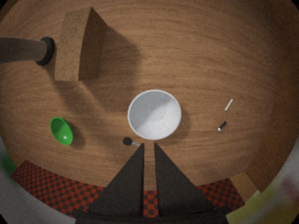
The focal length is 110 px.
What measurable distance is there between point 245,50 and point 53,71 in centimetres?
57.3

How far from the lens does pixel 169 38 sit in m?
0.216

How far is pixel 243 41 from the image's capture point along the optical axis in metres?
0.207

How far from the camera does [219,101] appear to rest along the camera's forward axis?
26.7 cm

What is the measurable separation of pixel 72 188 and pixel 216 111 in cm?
81.4

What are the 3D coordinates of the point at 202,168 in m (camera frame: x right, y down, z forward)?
(0.199, 0.210, 0.349)

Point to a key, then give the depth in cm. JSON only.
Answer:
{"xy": [129, 141], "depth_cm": 29.4}

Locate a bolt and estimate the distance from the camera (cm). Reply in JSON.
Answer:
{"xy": [221, 126], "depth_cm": 28.2}

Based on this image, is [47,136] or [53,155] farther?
[53,155]

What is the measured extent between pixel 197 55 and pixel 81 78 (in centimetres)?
25.4

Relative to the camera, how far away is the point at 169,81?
0.816ft

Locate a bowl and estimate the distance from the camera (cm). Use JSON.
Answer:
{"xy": [154, 114], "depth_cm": 27.0}

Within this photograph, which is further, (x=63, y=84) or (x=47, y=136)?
(x=47, y=136)

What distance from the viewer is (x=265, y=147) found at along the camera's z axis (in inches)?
12.23

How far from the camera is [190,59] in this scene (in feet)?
0.763

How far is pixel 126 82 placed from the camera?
0.810 feet

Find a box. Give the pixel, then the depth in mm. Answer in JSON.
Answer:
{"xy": [80, 46], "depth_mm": 135}

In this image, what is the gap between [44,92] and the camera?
0.240 meters

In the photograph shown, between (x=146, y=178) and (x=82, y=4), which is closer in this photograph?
(x=82, y=4)

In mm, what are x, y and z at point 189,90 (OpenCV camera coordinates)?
(97, -53, 256)

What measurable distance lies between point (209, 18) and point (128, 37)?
22.0 cm
